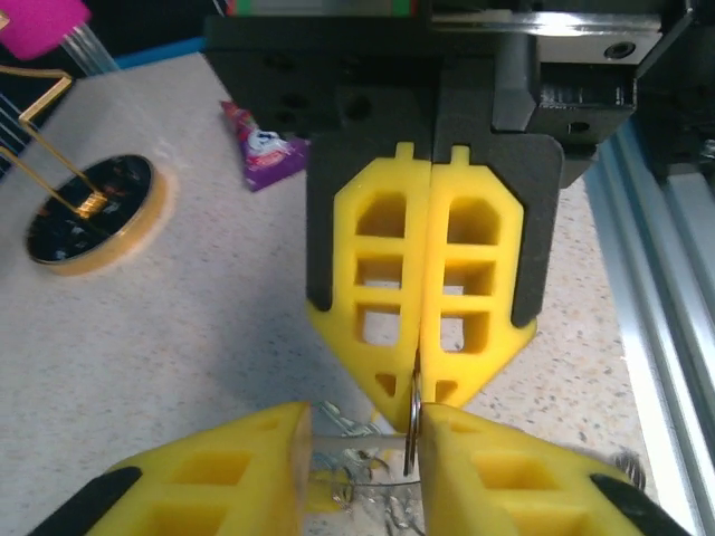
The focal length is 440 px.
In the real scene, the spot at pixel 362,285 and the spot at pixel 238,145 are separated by 42.6 centimeters, point to point.
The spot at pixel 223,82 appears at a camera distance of 9.9 centimeters.
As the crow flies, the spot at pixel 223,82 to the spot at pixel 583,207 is 29.1 centimeters.
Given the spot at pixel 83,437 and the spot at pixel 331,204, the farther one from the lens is the spot at pixel 83,437.
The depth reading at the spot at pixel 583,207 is 31.5 centimeters.
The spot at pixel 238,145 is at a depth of 48.0 centimeters.
